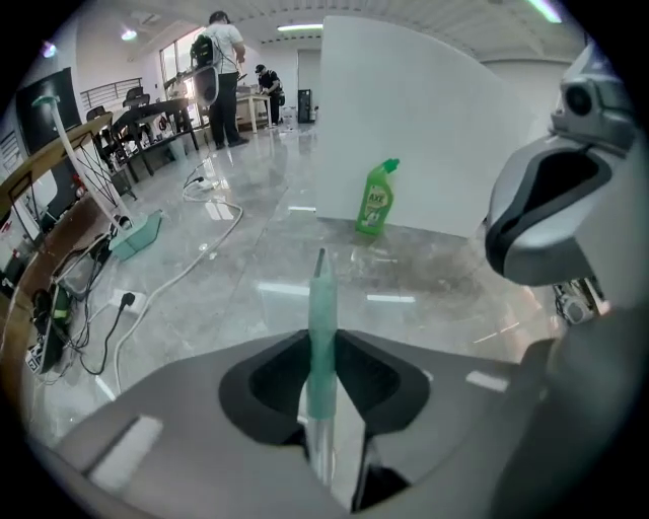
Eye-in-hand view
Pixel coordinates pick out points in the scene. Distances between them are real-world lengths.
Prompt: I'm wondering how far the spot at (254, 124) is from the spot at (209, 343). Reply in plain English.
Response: The 3D distance between the spot at (209, 343) and the spot at (254, 124) comes to 324.1 centimeters.

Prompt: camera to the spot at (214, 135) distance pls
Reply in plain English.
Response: Measured from the camera, the spot at (214, 135) is 127.9 centimeters away.

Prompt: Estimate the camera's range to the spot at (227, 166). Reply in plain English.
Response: The spot at (227, 166) has a depth from the camera of 88.8 centimeters.

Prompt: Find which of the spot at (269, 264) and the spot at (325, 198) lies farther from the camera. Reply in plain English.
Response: As for the spot at (269, 264) and the spot at (325, 198), the farther away is the spot at (325, 198).

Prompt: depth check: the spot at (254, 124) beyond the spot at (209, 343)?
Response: Yes.

